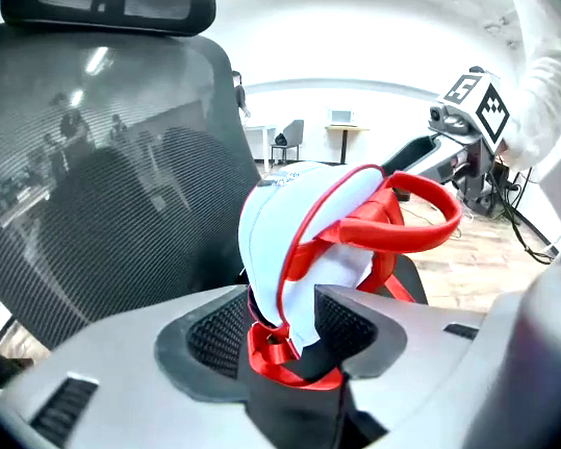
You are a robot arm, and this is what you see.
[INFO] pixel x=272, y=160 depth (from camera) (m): 2.94
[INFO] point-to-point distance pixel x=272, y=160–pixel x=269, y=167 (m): 0.31
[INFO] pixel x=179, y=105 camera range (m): 0.19
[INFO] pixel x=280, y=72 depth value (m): 1.88
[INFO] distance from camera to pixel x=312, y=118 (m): 2.27
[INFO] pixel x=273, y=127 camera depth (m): 2.48
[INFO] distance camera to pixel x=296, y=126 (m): 2.10
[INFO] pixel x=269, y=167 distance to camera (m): 2.72
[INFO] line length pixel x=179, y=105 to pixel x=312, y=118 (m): 2.72
